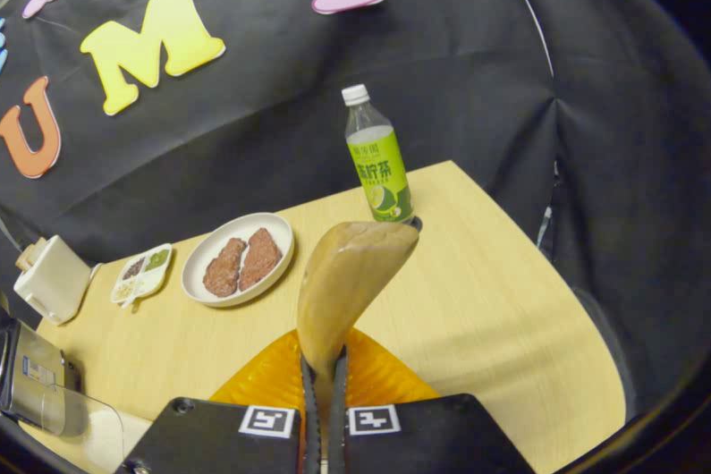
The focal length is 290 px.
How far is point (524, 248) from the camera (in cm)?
26.1
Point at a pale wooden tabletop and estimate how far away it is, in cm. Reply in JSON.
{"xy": [478, 308], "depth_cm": 23.3}
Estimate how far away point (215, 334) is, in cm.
32.6
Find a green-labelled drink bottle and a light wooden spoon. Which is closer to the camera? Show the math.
Green-labelled drink bottle: pixel (377, 156), depth ≈ 31.1 cm
Light wooden spoon: pixel (343, 282), depth ≈ 8.9 cm
Compare the depths: 8.9 < 31.1
Closer to the camera: light wooden spoon
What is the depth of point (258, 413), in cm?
6.2
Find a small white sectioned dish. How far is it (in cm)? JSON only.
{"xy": [143, 271], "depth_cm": 50.3}
